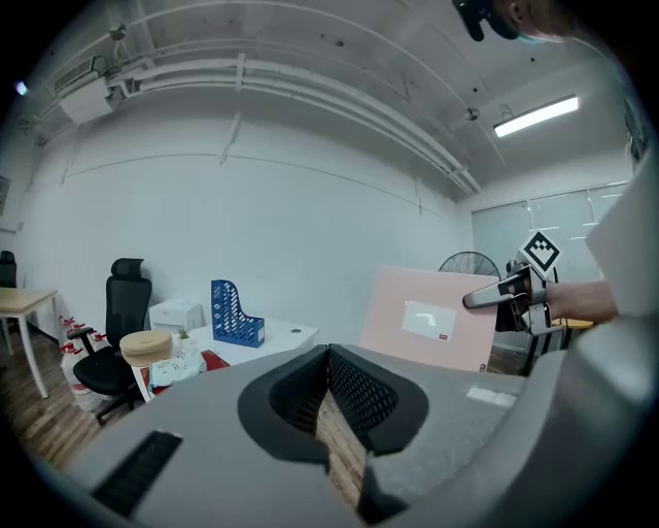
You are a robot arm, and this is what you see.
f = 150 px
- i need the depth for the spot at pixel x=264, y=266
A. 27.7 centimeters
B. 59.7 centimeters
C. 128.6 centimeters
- C
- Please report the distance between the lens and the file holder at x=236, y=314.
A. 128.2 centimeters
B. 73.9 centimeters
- B
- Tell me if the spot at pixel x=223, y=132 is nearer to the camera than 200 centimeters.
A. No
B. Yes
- B
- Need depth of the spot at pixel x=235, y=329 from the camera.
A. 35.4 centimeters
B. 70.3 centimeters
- B
